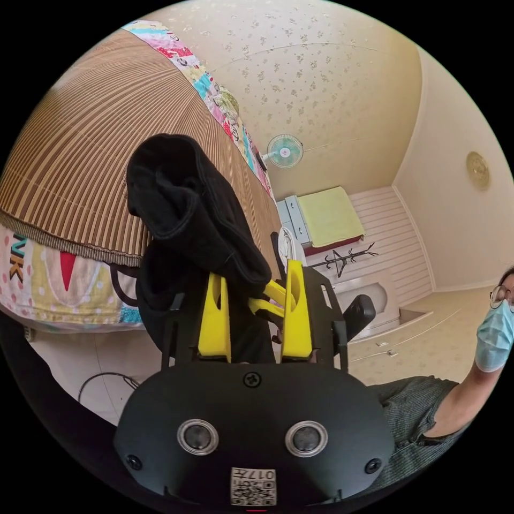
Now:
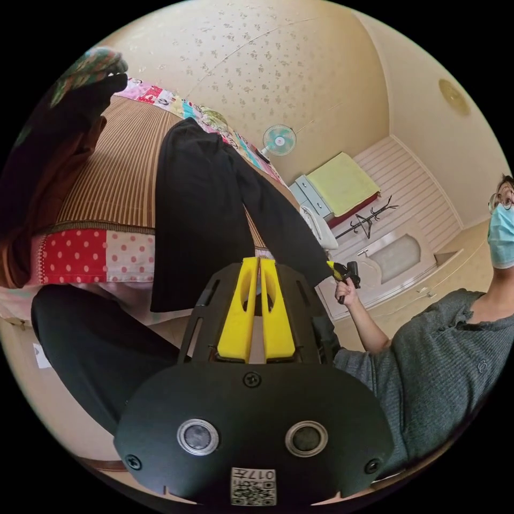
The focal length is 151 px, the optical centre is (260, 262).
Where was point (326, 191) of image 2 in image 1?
[311, 218]
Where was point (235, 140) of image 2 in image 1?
[239, 132]
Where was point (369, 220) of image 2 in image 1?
[344, 259]
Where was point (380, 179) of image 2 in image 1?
[368, 224]
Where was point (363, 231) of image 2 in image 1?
[336, 268]
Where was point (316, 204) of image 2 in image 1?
[297, 228]
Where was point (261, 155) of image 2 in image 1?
[261, 159]
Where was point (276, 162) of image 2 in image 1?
[272, 172]
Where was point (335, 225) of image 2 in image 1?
[310, 255]
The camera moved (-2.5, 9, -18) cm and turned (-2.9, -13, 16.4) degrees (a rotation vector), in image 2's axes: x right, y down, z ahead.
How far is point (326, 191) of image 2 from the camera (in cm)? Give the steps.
Same point in image 1: (311, 218)
Lens distortion: too large to triangulate
Depth ≈ 244.1 cm
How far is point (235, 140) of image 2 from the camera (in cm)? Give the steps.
Same point in image 1: (239, 132)
Lens distortion: too large to triangulate
Depth ≈ 120.6 cm
